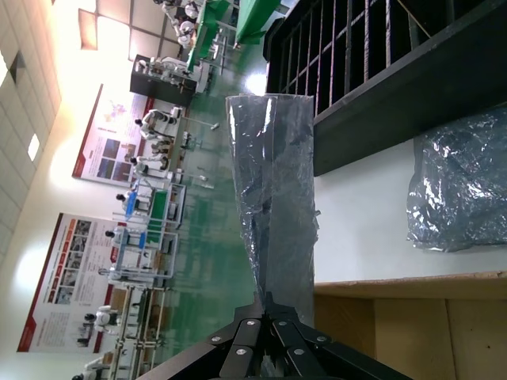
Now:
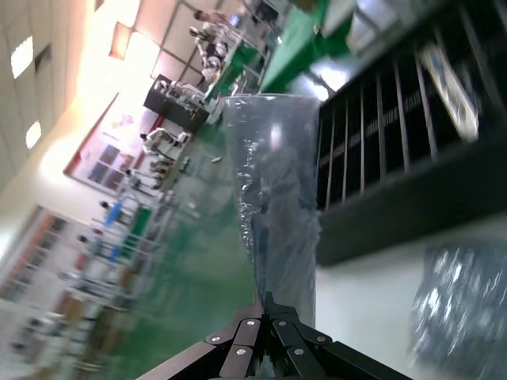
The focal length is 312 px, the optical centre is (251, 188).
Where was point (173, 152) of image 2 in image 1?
[171, 129]
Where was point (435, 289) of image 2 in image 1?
[426, 177]
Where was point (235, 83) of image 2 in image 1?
[214, 43]
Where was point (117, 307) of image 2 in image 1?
[159, 288]
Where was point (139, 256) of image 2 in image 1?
[165, 237]
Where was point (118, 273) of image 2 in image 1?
[151, 257]
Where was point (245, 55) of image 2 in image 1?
[216, 9]
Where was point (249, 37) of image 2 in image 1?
out of view
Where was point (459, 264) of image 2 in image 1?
[445, 146]
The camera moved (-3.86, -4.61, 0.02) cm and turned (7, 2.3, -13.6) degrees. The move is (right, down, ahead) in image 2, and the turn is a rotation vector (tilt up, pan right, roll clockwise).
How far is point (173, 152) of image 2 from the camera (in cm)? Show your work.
Same point in image 1: (171, 129)
Lens distortion: small
Without the rotation = (171, 129) rotated by (-7, -2.3, 13.6) degrees = (171, 149)
Disparity in y = 149 - 152 = -3 px, too small to triangulate
Depth ≈ 461.7 cm
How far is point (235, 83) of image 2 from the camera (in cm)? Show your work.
Same point in image 1: (214, 43)
Lens distortion: small
Without the rotation = (214, 43) rotated by (-7, -2.3, 13.6) degrees = (233, 81)
Disparity in x = 233 - 235 = -2 px, too small to triangulate
Depth ≈ 511.3 cm
